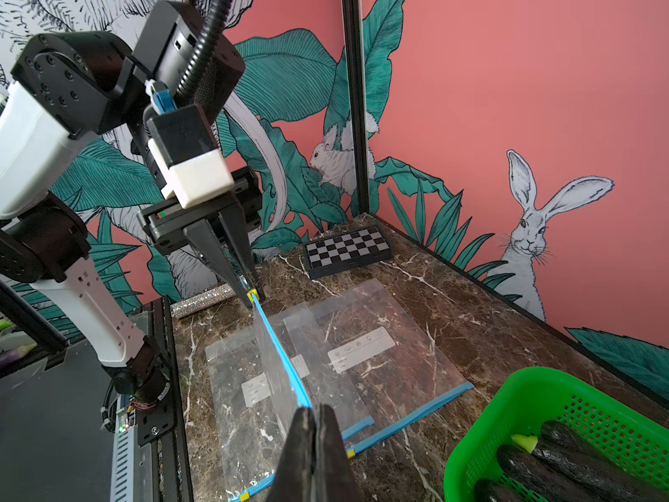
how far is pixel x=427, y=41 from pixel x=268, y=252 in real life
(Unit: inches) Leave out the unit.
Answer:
26.6
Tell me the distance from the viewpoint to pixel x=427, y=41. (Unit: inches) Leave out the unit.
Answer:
24.9
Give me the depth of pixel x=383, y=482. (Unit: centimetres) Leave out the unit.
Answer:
43.0
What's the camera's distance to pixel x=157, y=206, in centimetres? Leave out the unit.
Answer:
20.7
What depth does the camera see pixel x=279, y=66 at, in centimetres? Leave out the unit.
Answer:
72.1
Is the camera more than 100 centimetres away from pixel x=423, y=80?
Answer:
no
